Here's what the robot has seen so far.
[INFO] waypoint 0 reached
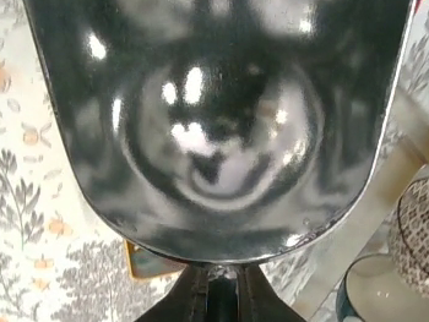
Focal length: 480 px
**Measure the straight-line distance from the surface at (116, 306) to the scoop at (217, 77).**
0.434 m.

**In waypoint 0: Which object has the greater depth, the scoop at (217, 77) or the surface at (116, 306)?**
The surface at (116, 306).

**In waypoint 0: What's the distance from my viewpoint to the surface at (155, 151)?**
0.085 m.

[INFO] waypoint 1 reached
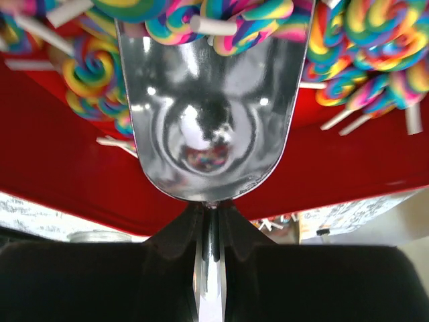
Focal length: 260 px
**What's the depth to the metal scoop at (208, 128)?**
0.109 m.

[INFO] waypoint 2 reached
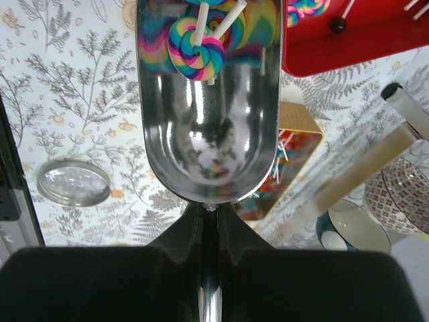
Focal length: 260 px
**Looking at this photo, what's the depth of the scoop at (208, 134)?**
0.120 m.

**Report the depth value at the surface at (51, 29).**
0.209 m.

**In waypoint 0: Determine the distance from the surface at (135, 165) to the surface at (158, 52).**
0.022 m.

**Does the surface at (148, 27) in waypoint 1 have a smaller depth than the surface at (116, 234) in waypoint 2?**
Yes.

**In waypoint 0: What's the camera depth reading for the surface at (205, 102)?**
0.079 m.

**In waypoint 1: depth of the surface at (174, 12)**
0.086 m.

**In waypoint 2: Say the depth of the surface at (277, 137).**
0.116 m.

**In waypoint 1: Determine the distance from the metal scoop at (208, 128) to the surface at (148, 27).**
0.043 m.

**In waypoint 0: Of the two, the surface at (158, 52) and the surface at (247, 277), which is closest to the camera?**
The surface at (158, 52).

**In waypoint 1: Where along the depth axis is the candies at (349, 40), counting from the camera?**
0.118 m.

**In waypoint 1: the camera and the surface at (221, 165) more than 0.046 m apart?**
Yes.

